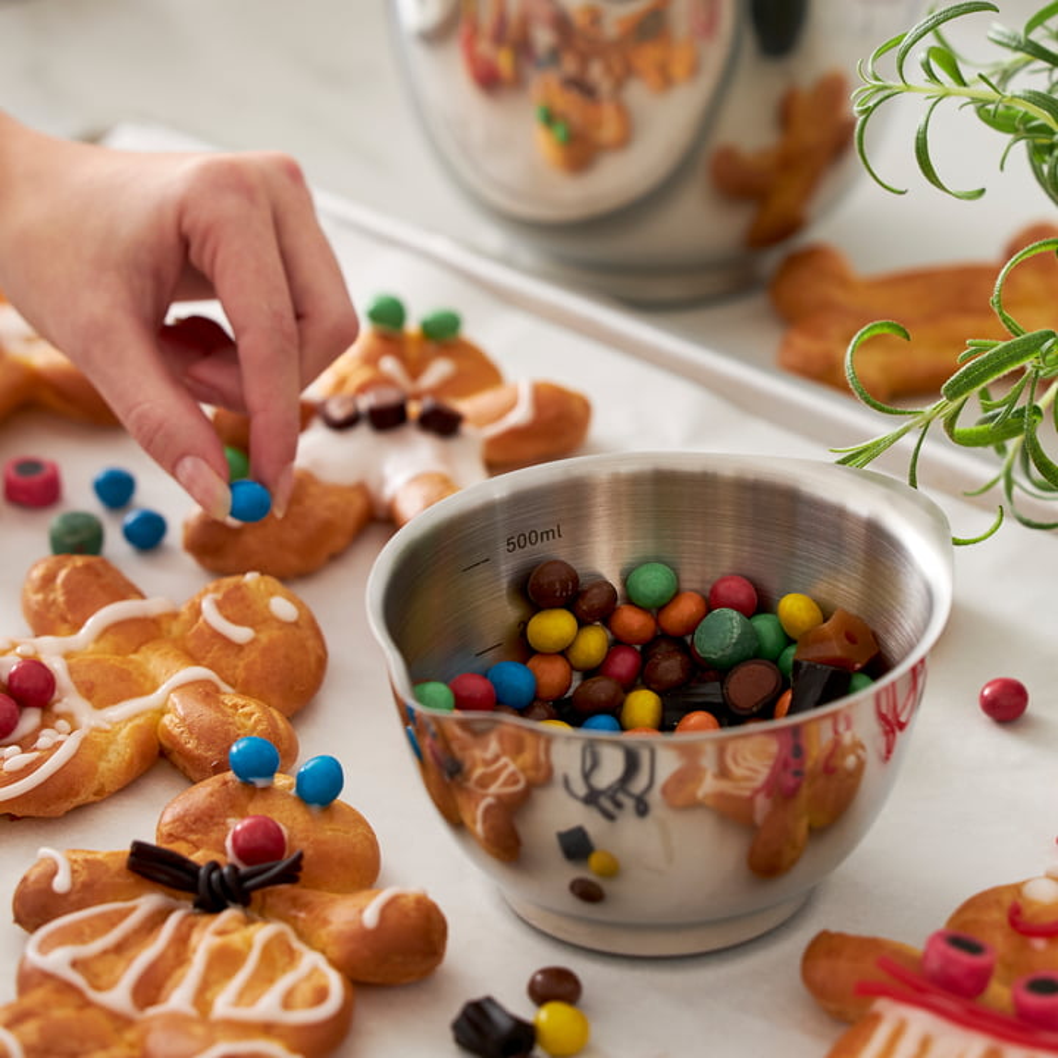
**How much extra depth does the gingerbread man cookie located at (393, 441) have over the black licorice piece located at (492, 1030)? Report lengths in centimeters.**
19.4 cm

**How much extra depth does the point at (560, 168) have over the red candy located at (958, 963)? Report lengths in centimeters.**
29.9 cm

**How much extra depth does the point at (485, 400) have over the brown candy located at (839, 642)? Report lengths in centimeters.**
17.8 cm

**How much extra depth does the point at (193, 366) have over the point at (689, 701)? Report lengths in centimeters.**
10.1 cm

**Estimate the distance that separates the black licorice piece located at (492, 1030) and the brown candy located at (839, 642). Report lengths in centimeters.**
12.6 cm

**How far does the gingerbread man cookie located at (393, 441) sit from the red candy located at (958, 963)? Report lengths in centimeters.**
27.1 cm

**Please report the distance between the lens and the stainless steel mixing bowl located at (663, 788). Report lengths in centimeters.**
50.6 cm

